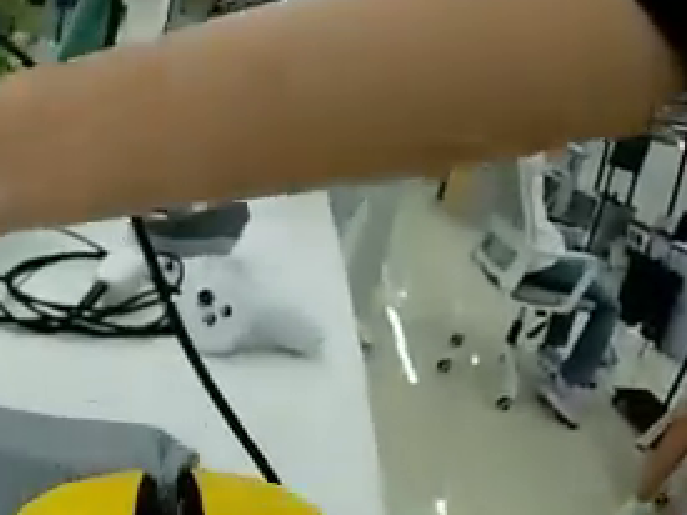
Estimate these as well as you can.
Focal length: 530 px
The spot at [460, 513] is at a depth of 163 centimeters.
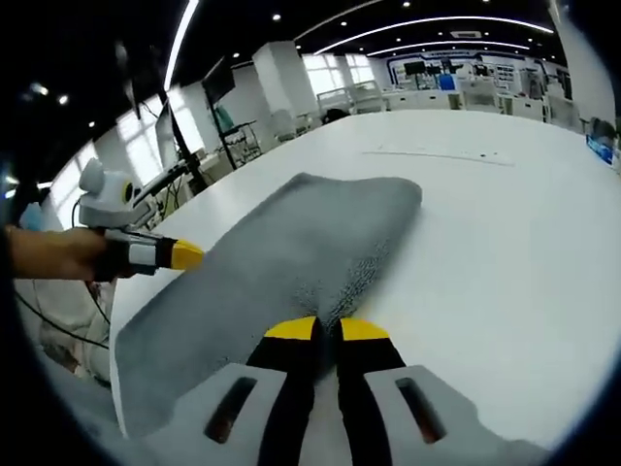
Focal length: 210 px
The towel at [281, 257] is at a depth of 17 centimeters.
